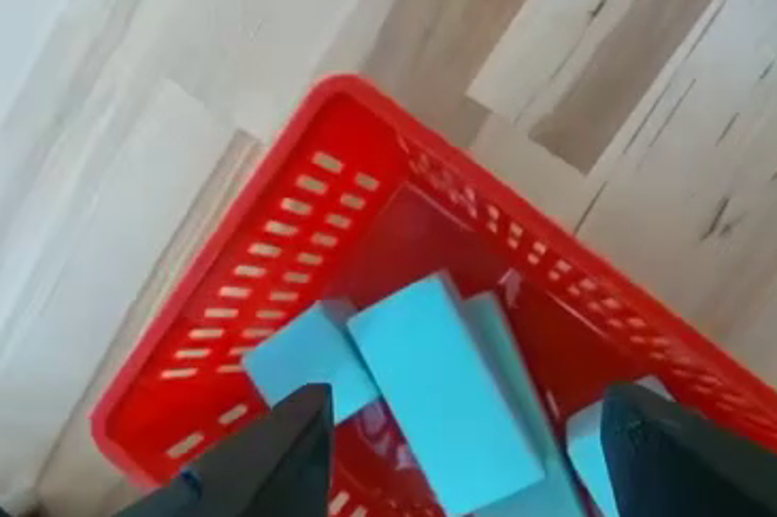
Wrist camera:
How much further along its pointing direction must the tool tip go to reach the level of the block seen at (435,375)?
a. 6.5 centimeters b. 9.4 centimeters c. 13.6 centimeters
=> a
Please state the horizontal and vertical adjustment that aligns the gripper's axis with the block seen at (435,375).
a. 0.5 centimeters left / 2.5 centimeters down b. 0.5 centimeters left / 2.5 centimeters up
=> a
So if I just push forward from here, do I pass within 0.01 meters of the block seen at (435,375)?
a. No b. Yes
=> a
